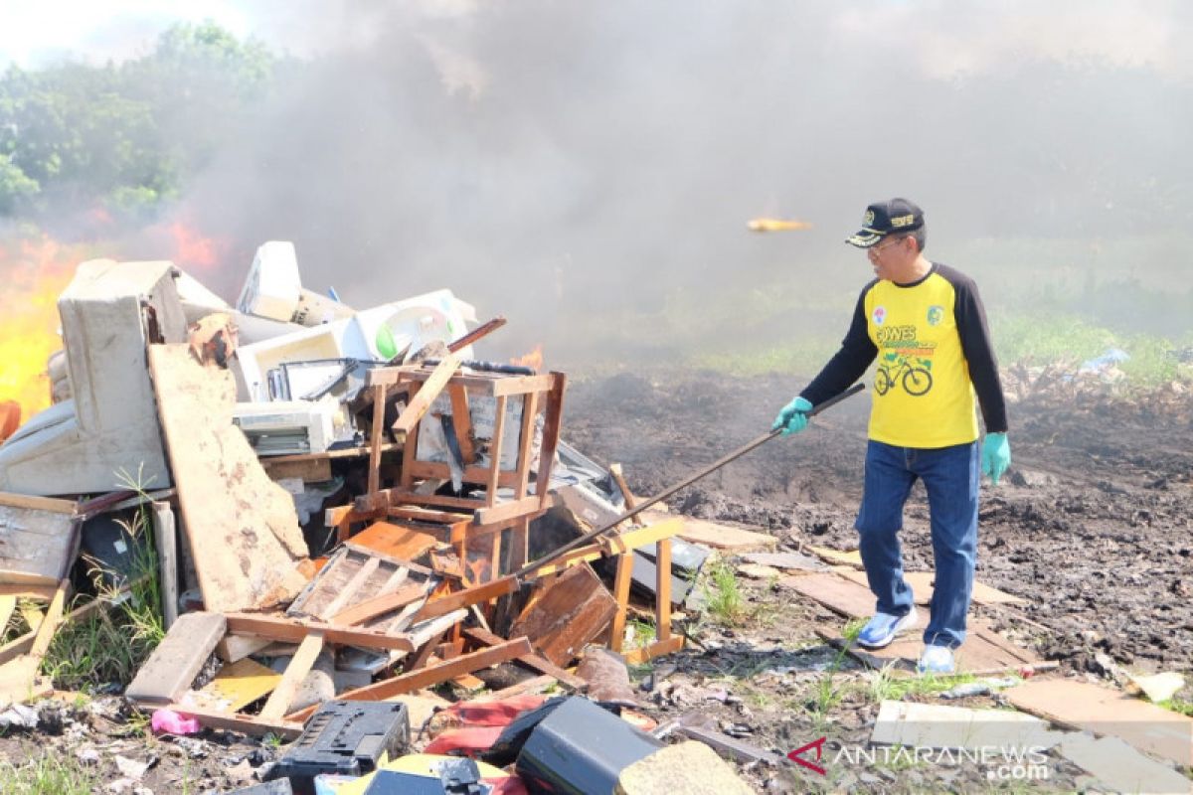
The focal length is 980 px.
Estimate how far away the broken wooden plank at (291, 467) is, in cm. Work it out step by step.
Edge pixels: (264, 467), (331, 467)
True size ≈ 34.7 cm
Apparent size = 331 − 264 = 67 px
Depth = focal length × true size ÷ apparent size = 980 × 34.7 ÷ 67 = 507.6 cm
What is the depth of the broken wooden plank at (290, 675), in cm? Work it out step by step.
Edge pixels: (319, 634), (268, 721)
True size ≈ 40.7 cm
Apparent size = √((319 − 268)² + (721 − 634)²) = 101 px
Depth = focal length × true size ÷ apparent size = 980 × 40.7 ÷ 101 = 394.9 cm
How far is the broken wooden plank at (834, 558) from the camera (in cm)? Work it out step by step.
Edge pixels: (806, 549), (860, 555)
True size ≈ 35.7 cm
Apparent size = √((860 − 806)² + (555 − 549)²) = 54 px
Depth = focal length × true size ÷ apparent size = 980 × 35.7 ÷ 54 = 647.9 cm
